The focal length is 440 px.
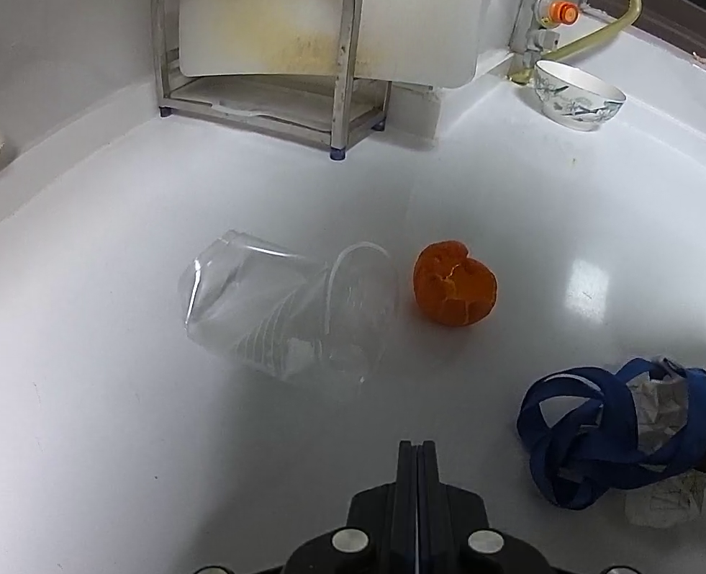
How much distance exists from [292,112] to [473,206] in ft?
0.560

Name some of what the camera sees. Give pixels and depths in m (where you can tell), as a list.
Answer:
- orange peel [453, 284]: 0.213 m
- crushed clear cup [293, 312]

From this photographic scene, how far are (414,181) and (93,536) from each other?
305mm

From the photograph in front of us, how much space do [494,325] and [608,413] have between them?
0.302 ft

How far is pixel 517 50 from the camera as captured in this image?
534mm

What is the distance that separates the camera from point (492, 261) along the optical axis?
26.8 centimetres

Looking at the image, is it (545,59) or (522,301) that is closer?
(522,301)

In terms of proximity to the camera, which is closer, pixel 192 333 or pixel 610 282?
pixel 192 333

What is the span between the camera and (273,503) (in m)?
0.157

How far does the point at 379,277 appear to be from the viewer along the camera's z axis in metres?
0.250

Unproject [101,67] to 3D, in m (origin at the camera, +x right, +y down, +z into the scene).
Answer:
(-0.236, -0.206, 0.322)

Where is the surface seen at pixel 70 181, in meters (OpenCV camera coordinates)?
(-0.248, -0.098, 0.320)

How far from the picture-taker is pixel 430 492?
89 mm

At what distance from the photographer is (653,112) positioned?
0.498 metres

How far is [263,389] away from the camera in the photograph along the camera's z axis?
0.639 ft

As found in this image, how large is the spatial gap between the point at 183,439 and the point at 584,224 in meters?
0.313

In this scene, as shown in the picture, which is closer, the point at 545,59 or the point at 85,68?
the point at 85,68

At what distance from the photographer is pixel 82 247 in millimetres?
260
